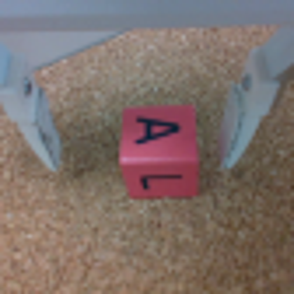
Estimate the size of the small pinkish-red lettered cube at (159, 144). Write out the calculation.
True span ≈ 4.6 cm
Edge pixels: (159, 106), (159, 197)
Apparent span = 197 - 106 = 91 px
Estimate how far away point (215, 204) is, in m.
0.189
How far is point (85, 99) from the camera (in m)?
0.240
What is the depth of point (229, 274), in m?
0.167
